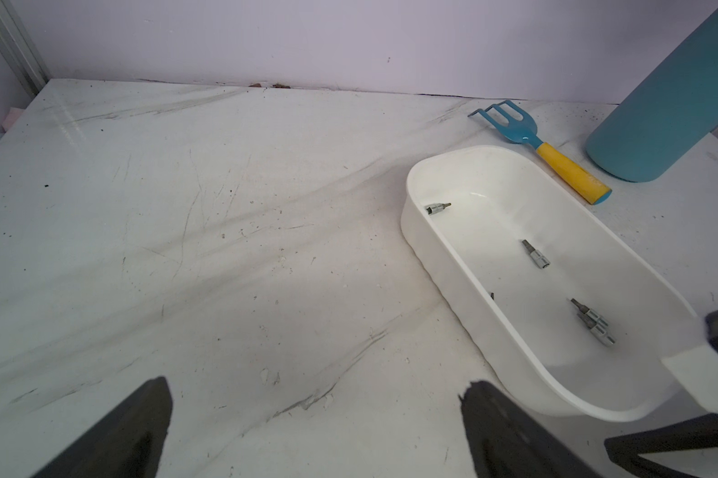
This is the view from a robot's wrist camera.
From the tips of the fingers, how far forward along the approach axis is the plain white plastic storage box at (617, 288)? About 0.171 m, forward only.
From the wrist camera view, is the plain white plastic storage box at (617, 288) on the gripper's left side? (yes/no) No.
